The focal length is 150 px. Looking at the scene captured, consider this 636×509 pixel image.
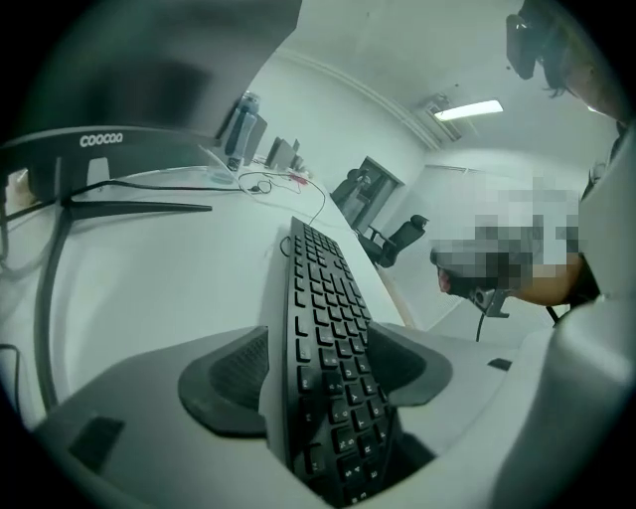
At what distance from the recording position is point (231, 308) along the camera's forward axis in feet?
0.414

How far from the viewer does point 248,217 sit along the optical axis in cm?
28.5

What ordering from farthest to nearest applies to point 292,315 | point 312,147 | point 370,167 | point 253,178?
point 370,167, point 312,147, point 253,178, point 292,315

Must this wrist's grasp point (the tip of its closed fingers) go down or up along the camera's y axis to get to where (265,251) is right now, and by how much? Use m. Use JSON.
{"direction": "up", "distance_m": 0.056}

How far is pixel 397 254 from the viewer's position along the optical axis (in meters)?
1.767

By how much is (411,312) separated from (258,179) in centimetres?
264.9

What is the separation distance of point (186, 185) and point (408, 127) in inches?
169.45

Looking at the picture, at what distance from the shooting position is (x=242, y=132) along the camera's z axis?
0.302m

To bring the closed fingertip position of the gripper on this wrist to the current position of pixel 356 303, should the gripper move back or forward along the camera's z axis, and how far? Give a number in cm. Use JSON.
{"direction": "forward", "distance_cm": 5.0}

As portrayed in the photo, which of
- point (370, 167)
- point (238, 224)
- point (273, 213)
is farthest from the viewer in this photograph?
point (370, 167)

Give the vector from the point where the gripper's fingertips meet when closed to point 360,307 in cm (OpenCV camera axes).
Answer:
(3.8, 0.9, 5.0)

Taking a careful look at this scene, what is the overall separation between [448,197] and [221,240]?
11.028ft

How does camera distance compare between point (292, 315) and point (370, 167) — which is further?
point (370, 167)

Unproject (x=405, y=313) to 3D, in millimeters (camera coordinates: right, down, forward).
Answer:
(1347, 947, 2042)

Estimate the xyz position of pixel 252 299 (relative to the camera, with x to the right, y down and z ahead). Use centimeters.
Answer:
(-7.0, 5.0, 14.8)

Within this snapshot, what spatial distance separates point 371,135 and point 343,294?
3.791m

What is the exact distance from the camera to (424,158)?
2875 millimetres

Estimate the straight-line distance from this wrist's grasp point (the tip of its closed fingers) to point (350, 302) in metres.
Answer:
0.054

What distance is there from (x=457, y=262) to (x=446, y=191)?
129.60 inches

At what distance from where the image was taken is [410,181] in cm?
314.6

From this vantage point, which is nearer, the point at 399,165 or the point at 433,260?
the point at 433,260

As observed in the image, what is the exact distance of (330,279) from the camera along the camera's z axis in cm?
16.7

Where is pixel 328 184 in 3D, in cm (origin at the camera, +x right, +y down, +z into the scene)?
(21.3, -155.4, 322.0)

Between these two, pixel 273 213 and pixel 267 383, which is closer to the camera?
pixel 267 383

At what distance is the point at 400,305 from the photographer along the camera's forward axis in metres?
2.162

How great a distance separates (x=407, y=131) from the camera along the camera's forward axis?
8.540 ft
